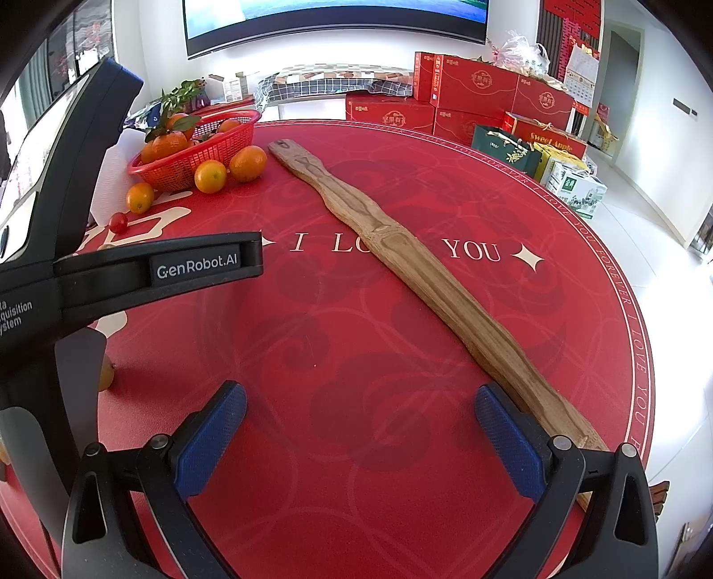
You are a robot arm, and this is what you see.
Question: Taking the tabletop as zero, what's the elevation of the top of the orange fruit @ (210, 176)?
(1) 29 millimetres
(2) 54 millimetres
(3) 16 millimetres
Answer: 1

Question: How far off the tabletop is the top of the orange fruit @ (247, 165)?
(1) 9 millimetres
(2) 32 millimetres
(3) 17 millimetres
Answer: 2

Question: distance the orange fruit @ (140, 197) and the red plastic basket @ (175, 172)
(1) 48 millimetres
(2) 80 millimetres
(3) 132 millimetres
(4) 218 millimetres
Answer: 1

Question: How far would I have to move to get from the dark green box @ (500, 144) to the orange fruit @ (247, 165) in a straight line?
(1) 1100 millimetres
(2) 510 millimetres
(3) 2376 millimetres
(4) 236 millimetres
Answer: 1

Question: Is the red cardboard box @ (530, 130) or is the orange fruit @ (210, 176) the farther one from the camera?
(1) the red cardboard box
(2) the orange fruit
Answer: 1

